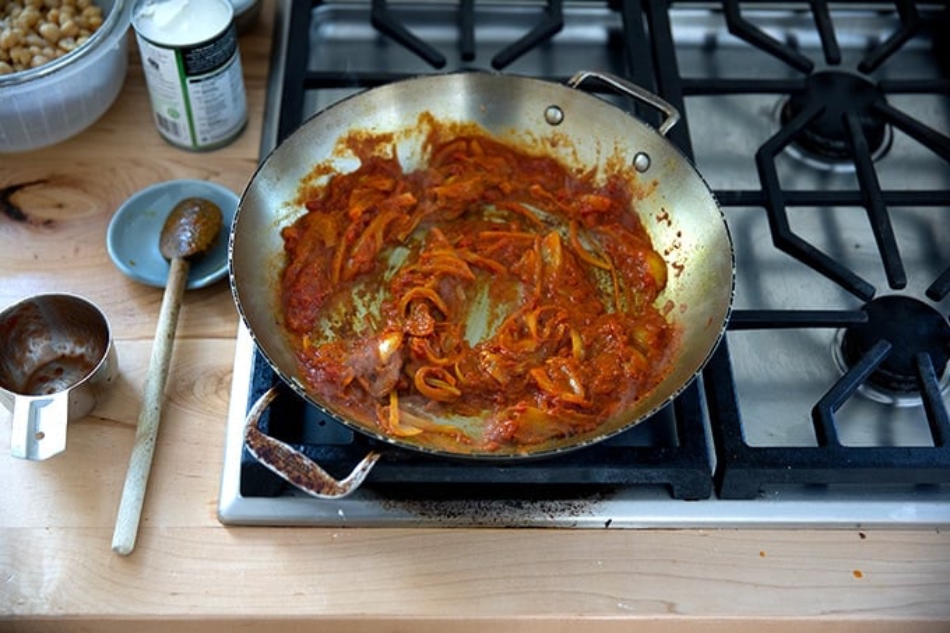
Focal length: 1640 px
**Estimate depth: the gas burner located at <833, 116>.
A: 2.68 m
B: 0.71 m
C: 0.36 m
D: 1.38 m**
D

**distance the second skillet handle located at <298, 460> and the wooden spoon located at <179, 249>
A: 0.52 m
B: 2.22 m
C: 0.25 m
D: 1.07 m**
C

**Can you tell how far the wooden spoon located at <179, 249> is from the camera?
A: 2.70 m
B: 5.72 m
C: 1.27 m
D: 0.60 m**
C

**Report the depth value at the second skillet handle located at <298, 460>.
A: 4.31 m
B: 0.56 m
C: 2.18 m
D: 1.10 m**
D

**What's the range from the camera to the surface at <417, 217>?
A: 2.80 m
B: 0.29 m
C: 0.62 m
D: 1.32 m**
D

